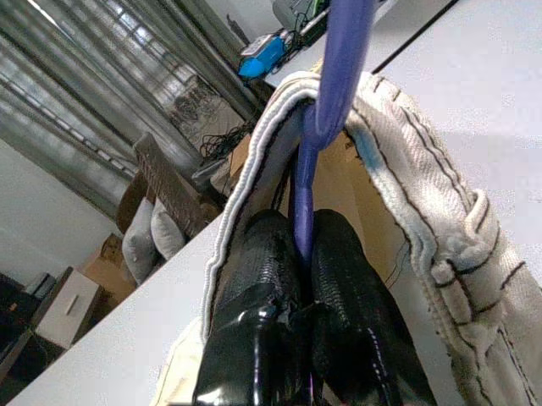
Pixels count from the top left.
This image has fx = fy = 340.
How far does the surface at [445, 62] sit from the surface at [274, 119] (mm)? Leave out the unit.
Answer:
448
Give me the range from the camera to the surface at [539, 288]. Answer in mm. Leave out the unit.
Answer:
98
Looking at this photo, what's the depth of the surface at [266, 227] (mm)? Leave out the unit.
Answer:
84
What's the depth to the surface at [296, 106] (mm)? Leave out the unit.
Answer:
74
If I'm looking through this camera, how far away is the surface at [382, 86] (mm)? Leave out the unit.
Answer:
110
